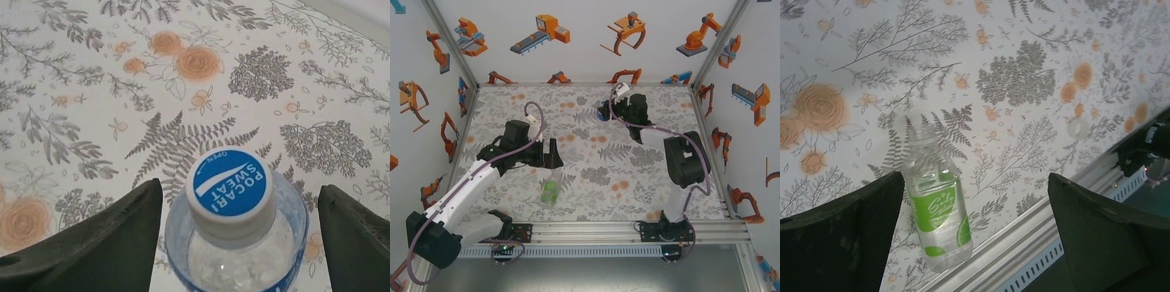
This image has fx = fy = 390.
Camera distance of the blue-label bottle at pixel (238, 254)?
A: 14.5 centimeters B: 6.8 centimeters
A

